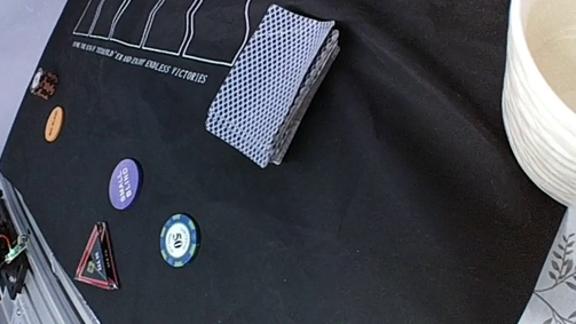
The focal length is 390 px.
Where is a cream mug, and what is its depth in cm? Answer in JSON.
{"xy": [558, 55], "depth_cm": 14.0}
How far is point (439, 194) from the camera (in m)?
0.179
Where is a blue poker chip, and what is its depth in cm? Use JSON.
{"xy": [179, 236], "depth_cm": 28.7}
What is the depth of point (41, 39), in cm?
61.7
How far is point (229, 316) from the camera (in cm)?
24.6
